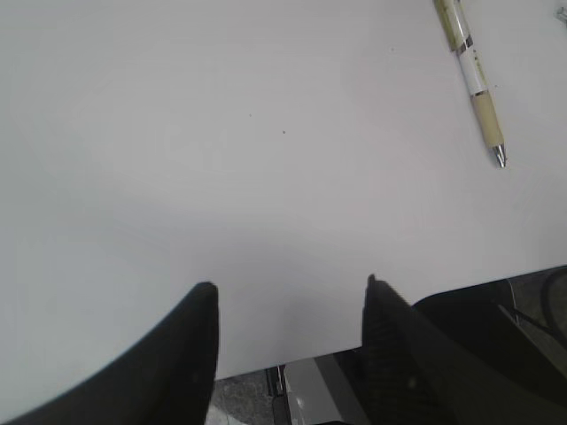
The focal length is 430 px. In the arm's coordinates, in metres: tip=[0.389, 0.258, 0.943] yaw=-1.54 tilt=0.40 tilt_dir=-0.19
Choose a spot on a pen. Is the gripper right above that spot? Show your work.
Pen: at (474, 80)
Where the gripper would land: (263, 248)
Gap right in the picture ≈ 0.146 m
Gap up in the picture ≈ 0.119 m
Picture right, in the arm's axes = (cos(yaw), sin(yaw)) = (cos(-1.54), sin(-1.54)) = (0.031, -1.000)
Picture up, in the arm's axes = (-sin(yaw), cos(yaw)) = (1.000, 0.031)
Move = gap right * picture right + gap up * picture up = 0.146 * (0.031, -1.000) + 0.119 * (1.000, 0.031) = (0.124, -0.142) m
New position = tip + move = (0.389, 0.258) + (0.124, -0.142) = (0.513, 0.116) m
Distance to move = sqrt(0.124^2 + (-0.142)^2) = 0.189 m
Lined up (within 0.02 m)? 0.189 >= 0.02, so no
